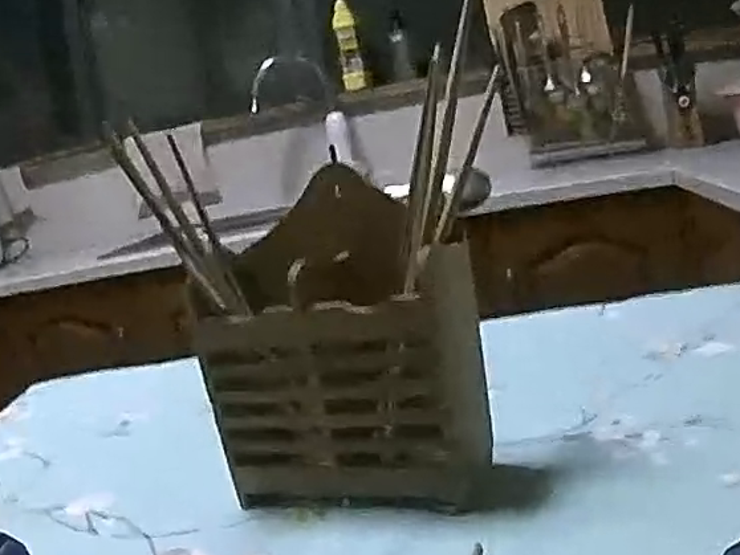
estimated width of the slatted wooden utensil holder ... 156 millimetres
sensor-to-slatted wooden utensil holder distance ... 425 millimetres
